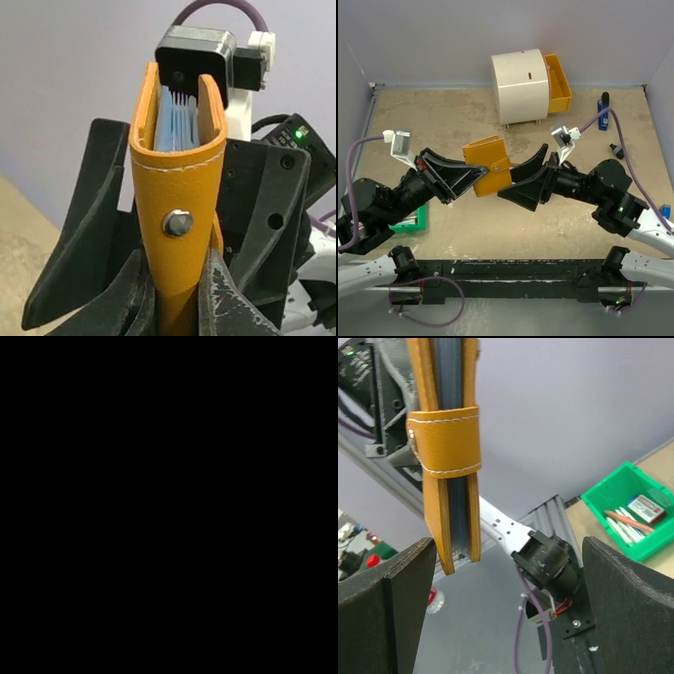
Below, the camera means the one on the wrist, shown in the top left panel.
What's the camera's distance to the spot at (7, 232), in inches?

31.0 inches.

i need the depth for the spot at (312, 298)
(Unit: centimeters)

57.1 centimeters.

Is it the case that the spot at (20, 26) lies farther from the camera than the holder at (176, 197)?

Yes.

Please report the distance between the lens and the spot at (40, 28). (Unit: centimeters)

84.4 centimeters.

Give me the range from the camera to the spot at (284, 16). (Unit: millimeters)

767 millimeters.

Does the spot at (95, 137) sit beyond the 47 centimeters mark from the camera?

No.

